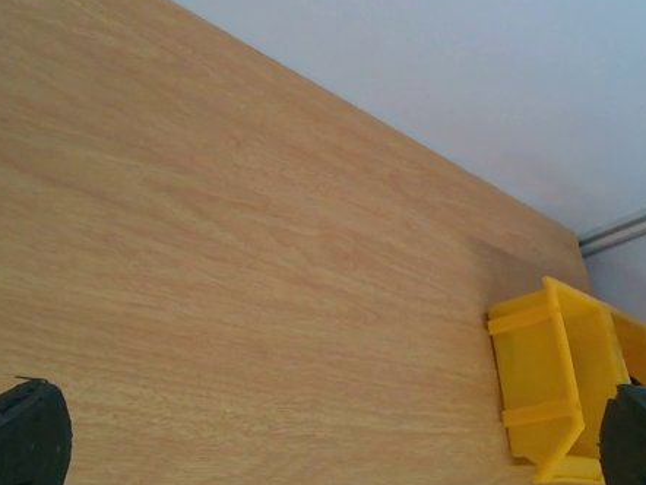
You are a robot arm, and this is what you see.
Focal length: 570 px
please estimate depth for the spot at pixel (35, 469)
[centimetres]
Around 8.7cm.
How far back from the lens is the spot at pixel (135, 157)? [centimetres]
Roughly 37.4cm.
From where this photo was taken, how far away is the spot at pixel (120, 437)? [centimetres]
About 30.4cm.
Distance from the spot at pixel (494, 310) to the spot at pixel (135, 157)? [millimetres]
About 386mm apart.
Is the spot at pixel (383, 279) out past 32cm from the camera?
Yes.
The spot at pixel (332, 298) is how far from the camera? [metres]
0.450m or so.
